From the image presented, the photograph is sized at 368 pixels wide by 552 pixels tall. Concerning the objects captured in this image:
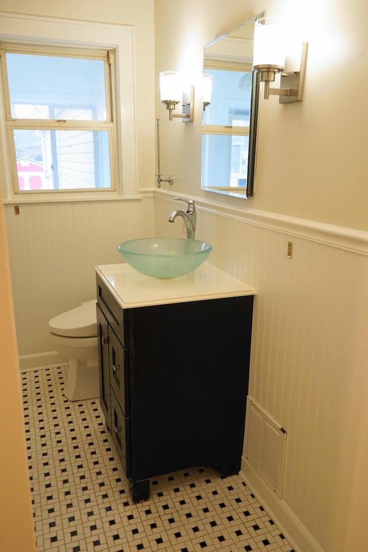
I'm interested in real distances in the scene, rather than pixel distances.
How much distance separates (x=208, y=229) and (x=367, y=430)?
3.98 ft

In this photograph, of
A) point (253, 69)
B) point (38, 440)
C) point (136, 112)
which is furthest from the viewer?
point (136, 112)

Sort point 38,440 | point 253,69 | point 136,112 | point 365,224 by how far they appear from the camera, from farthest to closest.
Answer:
point 136,112
point 38,440
point 253,69
point 365,224

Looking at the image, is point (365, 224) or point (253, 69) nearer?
point (365, 224)

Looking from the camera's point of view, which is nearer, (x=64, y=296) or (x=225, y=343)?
(x=225, y=343)

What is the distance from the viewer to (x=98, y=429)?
2332 millimetres

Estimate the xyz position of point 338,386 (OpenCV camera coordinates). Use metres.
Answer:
(0.47, 0.33, 1.35)

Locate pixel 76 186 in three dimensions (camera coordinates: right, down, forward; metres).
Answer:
(-0.69, -0.58, 2.86)

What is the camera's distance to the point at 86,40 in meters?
2.55

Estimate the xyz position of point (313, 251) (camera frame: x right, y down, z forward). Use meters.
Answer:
(0.41, -0.08, 1.39)

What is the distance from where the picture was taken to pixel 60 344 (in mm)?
2438

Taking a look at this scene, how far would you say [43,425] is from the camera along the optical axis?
2.36 metres

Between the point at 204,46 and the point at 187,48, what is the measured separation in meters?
0.25

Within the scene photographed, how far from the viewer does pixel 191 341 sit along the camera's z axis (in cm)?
174

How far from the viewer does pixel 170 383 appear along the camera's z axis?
1.75 m

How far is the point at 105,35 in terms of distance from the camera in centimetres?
258

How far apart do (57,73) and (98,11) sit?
16.7 inches

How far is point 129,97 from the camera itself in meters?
2.72

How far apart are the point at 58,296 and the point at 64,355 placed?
0.52 metres

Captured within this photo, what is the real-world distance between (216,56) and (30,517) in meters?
1.91

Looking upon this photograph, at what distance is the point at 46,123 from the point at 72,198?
1.54 feet

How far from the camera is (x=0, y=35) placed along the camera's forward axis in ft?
7.99

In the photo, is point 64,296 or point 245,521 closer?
point 245,521
